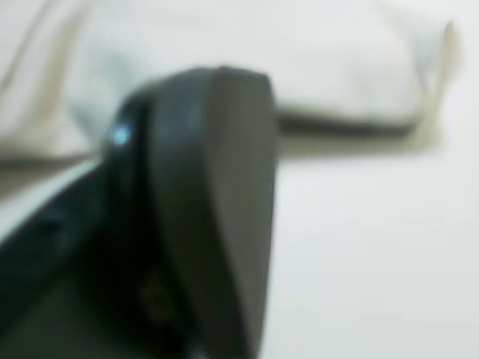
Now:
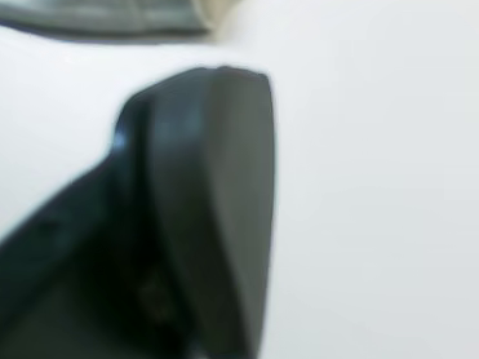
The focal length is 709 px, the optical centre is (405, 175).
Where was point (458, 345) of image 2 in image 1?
out of view
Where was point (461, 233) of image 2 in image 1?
out of view
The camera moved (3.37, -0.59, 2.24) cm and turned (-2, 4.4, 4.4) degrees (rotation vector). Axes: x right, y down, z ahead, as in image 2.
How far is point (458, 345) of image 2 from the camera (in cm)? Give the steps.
Match in image 1: out of view, so can't triangulate
Estimated depth ~ 20.5 cm
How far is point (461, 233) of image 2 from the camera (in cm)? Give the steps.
Match in image 1: out of view, so can't triangulate
Estimated depth ~ 21.4 cm
